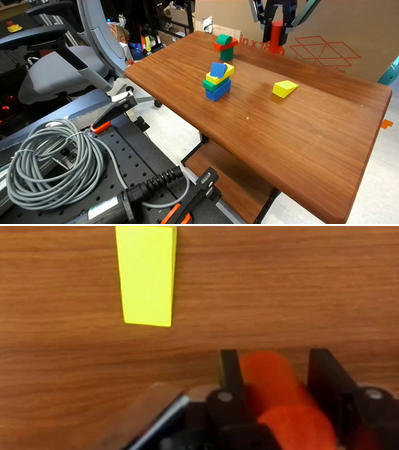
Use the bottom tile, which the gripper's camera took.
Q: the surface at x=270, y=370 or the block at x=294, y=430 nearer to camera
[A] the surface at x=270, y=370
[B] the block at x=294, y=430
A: [B] the block at x=294, y=430
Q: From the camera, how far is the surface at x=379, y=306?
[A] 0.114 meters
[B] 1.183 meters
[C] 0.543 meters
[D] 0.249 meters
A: [D] 0.249 meters
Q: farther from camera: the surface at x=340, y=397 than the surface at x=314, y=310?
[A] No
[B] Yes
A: [A] No
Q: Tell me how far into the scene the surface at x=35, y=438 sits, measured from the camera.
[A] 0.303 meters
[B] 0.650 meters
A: [A] 0.303 meters
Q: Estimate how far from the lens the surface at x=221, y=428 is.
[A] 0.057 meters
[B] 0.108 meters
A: [B] 0.108 meters
